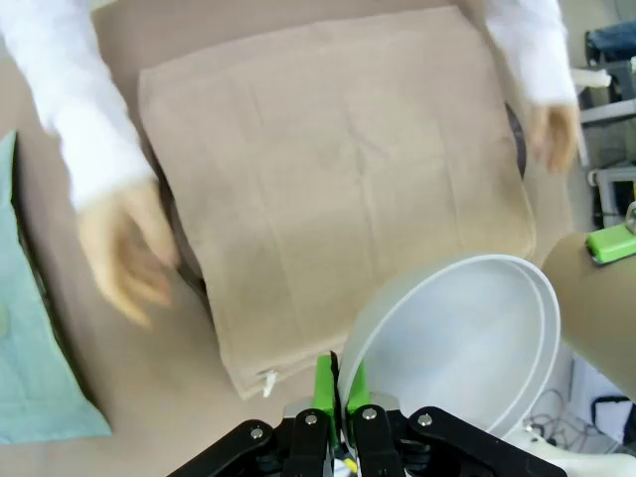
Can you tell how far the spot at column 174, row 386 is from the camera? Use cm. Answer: about 36.0 centimetres
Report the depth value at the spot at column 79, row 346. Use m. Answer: about 0.323 metres
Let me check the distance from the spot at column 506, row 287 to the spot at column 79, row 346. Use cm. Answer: about 39.3 centimetres
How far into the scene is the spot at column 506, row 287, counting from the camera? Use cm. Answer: about 15.0 centimetres
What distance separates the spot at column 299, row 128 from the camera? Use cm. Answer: about 36.7 centimetres
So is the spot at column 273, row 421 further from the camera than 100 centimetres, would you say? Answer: nope
